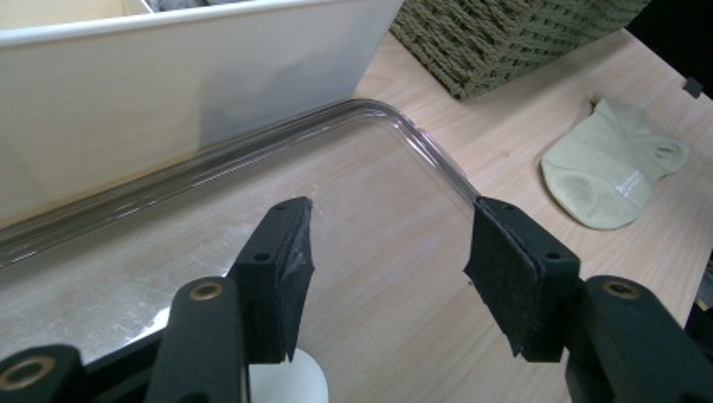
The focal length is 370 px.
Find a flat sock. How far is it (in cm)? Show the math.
Position in the image: (609, 168)
Endpoints: (569, 131), (648, 196)
Apparent span = √((648 − 569)² + (196 − 131)²) = 102 px
Physical span ≈ 8.0 cm
Distance = focal length × physical span ÷ apparent span = 370 × 8.0 ÷ 102 = 29.0 cm
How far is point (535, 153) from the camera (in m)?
0.26
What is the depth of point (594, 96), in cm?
33.5
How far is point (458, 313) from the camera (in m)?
0.17
